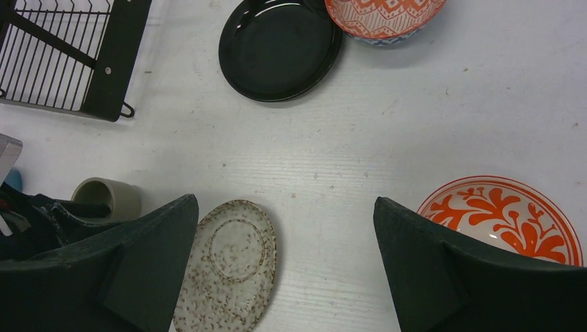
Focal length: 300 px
the black plate near column 282, row 34 z-depth:
36.1 centimetres
distance from fingertips to the speckled plate near column 229, row 278:
22.0 centimetres
fingertips to the patterned bowl near column 488, row 207 along approach axis:
5.5 centimetres
gripper lateral delta to the black plate near column 282, row 34:
left 0.8 centimetres
distance, fingertips to the dish rack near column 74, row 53:
32.1 centimetres
